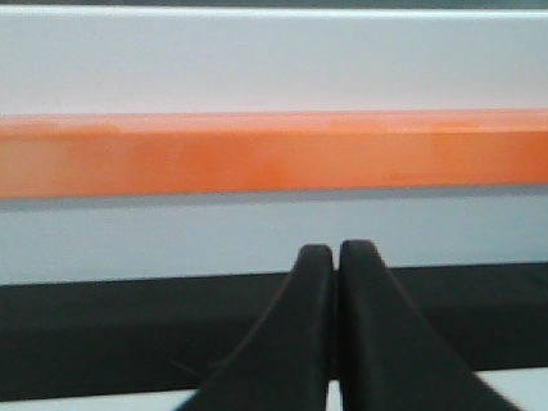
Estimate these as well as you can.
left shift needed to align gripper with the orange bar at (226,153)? yes
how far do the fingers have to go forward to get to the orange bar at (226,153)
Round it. 0.09 m
